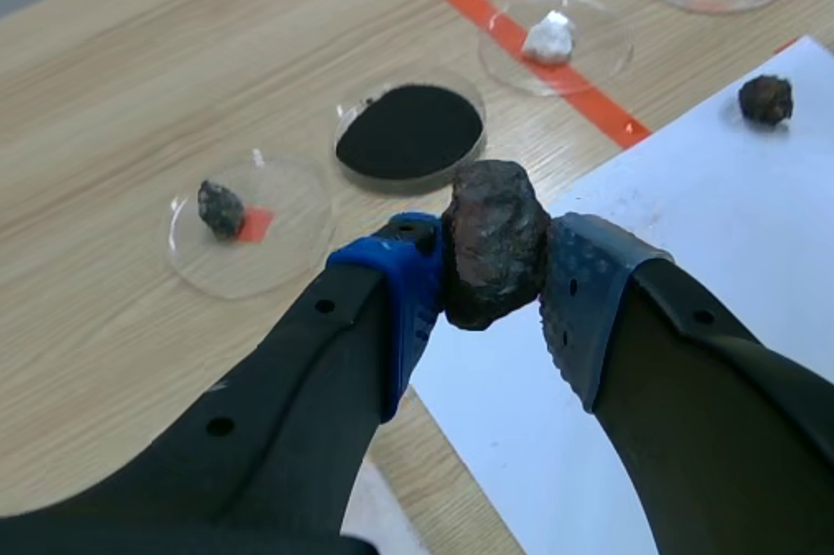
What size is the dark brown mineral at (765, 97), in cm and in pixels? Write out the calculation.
True size ≈ 2.4 cm
Edges: (765, 76), (765, 124)
Size in pixels = 124 − 76 = 48 px
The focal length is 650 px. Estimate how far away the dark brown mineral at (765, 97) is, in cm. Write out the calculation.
Depth = focal length × true size ÷ size in pixels = 650 × 2.4 ÷ 48 = 32.5 cm
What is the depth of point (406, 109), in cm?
36.9
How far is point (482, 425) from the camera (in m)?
0.265
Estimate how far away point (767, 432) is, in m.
0.075
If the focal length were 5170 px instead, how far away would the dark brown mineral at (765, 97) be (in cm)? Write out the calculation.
Depth = focal length × true size ÷ size in pixels = 5170 × 2.4 ÷ 48 = 258.5 cm
